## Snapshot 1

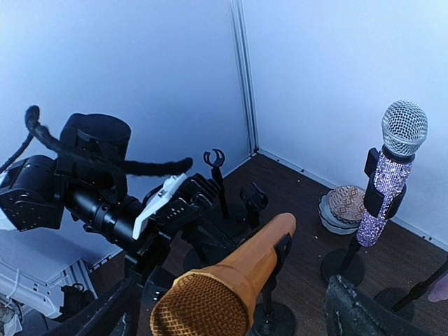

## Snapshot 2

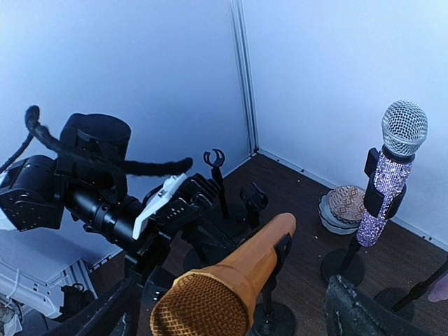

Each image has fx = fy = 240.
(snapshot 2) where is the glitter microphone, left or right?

right

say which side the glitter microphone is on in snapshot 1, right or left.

right

